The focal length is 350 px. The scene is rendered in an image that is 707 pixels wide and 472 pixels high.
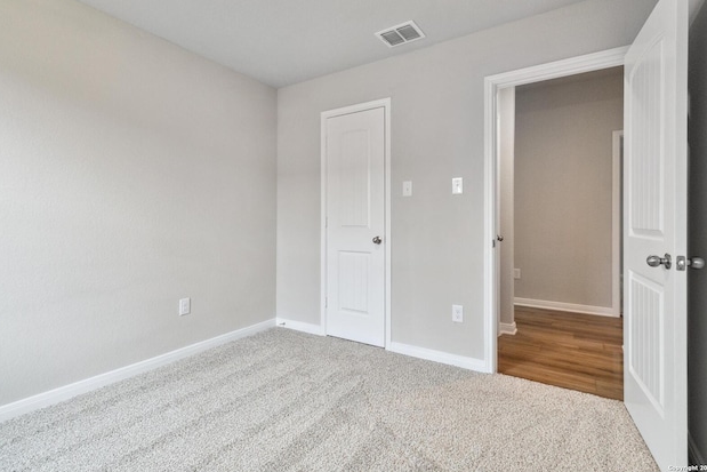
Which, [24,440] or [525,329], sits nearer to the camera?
[24,440]

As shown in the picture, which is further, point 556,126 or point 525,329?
point 556,126

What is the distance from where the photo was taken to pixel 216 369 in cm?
247

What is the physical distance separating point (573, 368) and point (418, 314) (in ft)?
3.73

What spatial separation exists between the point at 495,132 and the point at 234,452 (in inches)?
94.9

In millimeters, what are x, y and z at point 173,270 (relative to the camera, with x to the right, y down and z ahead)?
(-1352, 256, 2630)

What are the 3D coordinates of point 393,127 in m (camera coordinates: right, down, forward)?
(0.32, -0.87, 2.82)

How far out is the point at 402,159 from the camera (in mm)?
2786

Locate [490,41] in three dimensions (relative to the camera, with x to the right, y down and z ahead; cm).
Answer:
(93, -133, 241)

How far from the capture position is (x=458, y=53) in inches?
99.5

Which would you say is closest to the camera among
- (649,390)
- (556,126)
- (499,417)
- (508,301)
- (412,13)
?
(649,390)

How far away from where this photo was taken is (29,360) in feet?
6.34

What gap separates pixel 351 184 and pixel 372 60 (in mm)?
1019

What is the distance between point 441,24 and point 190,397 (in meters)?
2.83

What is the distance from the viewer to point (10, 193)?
73.0 inches

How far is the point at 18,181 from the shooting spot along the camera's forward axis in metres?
1.88

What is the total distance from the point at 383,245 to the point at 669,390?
1.90 meters

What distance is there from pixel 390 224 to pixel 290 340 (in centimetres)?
134

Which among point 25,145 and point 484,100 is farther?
point 484,100

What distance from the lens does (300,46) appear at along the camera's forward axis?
264 cm

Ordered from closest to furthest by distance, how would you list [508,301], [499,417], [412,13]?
[499,417] < [412,13] < [508,301]

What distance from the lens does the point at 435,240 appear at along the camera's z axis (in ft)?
8.70

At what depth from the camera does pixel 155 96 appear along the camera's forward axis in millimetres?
2504
